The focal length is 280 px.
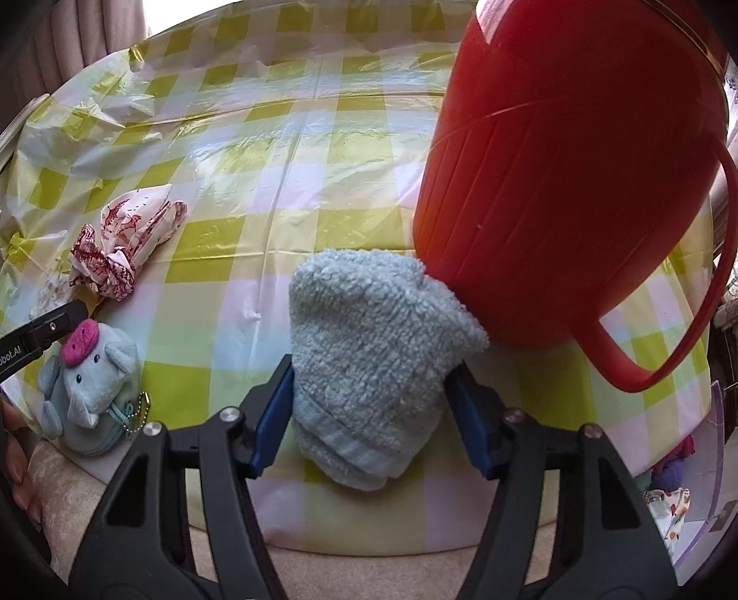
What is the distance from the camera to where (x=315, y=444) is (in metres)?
0.094

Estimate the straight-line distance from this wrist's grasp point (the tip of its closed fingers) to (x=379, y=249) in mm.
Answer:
74

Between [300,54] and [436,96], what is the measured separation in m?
0.234

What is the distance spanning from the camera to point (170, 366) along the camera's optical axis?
13.1 centimetres

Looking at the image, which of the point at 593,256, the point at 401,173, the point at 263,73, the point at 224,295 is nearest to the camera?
the point at 593,256

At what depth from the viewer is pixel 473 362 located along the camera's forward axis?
13.8cm

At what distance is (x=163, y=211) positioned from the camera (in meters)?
0.167

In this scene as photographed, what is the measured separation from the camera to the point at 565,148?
58 millimetres

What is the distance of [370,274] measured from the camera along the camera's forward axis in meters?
0.090

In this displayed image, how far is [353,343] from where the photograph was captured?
90 millimetres

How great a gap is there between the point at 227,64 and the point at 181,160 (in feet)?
0.755

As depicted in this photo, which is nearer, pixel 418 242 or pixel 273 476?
pixel 273 476

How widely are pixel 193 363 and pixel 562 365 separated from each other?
21.5cm

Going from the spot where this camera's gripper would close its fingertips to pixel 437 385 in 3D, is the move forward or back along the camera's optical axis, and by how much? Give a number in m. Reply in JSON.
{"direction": "back", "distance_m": 0.038}

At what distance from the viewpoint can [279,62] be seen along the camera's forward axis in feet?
1.057

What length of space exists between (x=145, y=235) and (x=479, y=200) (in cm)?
21.6

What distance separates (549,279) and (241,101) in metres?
0.405

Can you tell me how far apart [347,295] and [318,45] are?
1.497 ft

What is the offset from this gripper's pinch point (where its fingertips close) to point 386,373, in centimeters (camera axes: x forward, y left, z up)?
(-4.2, -0.3, 0.9)

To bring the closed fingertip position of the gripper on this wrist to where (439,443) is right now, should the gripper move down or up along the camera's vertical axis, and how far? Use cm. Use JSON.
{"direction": "down", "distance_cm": 3.8}

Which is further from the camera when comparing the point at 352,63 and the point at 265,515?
the point at 352,63

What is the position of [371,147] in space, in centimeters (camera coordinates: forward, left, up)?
(23.0, 0.2, 12.3)

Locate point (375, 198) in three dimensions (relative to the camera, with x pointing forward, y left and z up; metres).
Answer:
(0.195, -0.001, 0.063)

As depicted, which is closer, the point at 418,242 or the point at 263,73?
the point at 418,242

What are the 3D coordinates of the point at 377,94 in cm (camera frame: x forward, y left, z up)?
(29.4, -0.4, 23.9)

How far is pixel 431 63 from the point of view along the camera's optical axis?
12.35 inches

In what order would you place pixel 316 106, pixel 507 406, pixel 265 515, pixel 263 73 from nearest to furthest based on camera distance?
pixel 265 515, pixel 507 406, pixel 316 106, pixel 263 73
